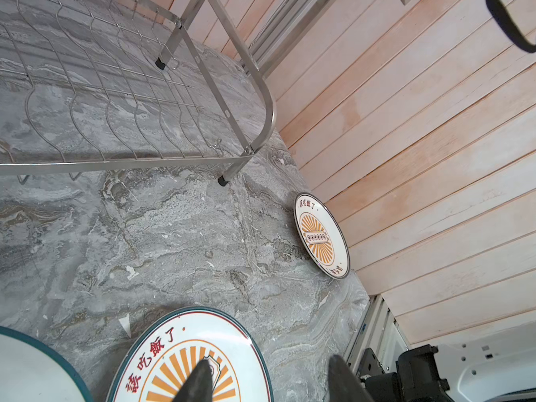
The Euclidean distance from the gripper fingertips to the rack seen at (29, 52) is 40 cm.
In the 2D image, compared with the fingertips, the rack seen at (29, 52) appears higher.
